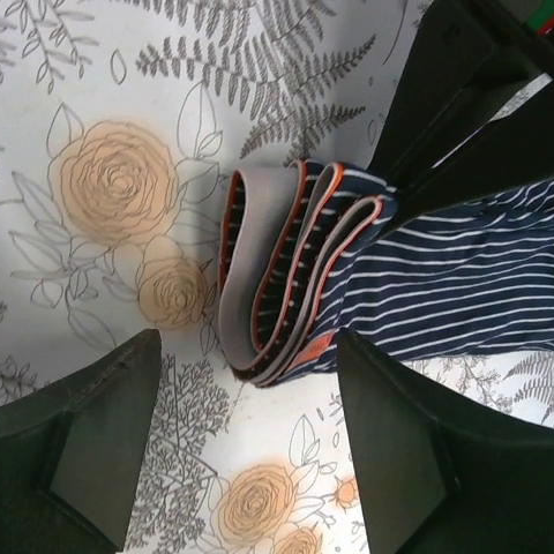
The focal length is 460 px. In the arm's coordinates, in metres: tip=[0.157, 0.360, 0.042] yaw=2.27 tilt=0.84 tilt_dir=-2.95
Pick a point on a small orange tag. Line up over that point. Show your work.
Small orange tag: pixel (316, 346)
Where the gripper would land: (226, 328)
Offset right in the image: about 0.023 m
Offset up in the image: about -0.004 m
Image right, in the arm's axes = (cos(yaw), sin(yaw)) = (cos(2.27), sin(2.27)) = (-0.644, 0.765)
Image up, in the arm's axes = (-sin(yaw), cos(yaw)) = (-0.765, -0.644)
Move = offset right * image right + offset up * image up = 0.023 * (-0.644, 0.765) + (-0.004) * (-0.765, -0.644) = (-0.012, 0.020) m
Goal = tip + move = (0.157, 0.360) + (-0.012, 0.020) = (0.145, 0.380) m
Distance to move = sqrt((-0.012)^2 + 0.020^2) = 0.023 m
Lined up already (within 0.02 m)? 0.023 >= 0.02, so no
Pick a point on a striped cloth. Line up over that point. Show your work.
Striped cloth: pixel (496, 274)
Where the gripper would land: (226, 328)
Offset right in the image: about 0.156 m
Offset up in the image: about 0.009 m
Image right, in the arm's axes = (cos(yaw), sin(yaw)) = (cos(2.27), sin(2.27)) = (-0.644, 0.765)
Image up, in the arm's axes = (-sin(yaw), cos(yaw)) = (-0.765, -0.644)
Move = offset right * image right + offset up * image up = 0.156 * (-0.644, 0.765) + 0.009 * (-0.765, -0.644) = (-0.107, 0.114) m
Goal = tip + move = (0.157, 0.360) + (-0.107, 0.114) = (0.050, 0.474) m
Distance to move = sqrt((-0.107)^2 + 0.114^2) = 0.156 m
Lined up already (within 0.02 m)? 0.156 >= 0.02, so no
